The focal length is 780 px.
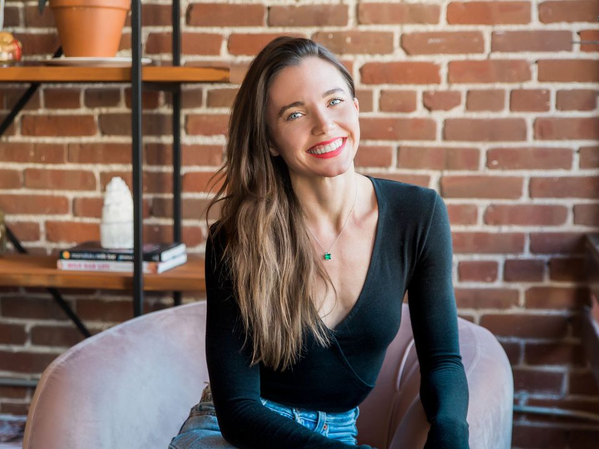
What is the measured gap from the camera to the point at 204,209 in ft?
7.65

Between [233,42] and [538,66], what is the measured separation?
0.86 m

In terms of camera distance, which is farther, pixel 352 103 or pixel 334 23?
pixel 334 23

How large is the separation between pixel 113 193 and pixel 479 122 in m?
1.05

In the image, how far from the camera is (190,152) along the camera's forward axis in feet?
7.62

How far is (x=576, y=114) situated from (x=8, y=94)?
1.67 m

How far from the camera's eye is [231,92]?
90.3 inches

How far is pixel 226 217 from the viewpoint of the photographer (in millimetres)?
1496

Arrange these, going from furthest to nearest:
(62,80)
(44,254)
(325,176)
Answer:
(44,254), (62,80), (325,176)

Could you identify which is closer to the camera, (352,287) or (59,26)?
(352,287)

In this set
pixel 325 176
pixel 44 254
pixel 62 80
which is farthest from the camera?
pixel 44 254

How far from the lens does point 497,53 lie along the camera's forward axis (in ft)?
7.15

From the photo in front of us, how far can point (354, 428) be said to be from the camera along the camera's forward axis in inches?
59.3

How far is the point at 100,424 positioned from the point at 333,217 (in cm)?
60

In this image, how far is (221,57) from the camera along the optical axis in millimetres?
2268

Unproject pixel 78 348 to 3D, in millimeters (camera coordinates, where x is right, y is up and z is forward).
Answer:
(-456, -255, 1585)

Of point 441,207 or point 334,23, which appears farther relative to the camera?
point 334,23

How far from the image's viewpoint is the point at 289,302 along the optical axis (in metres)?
1.44

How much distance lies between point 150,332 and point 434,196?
0.72 metres

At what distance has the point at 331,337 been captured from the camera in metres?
1.44

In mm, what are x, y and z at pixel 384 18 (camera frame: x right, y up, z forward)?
(239, 581, 2198)

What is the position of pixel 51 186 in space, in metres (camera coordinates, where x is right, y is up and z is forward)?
(-0.77, 0.12, 2.37)

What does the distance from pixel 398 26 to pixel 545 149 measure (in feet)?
1.76
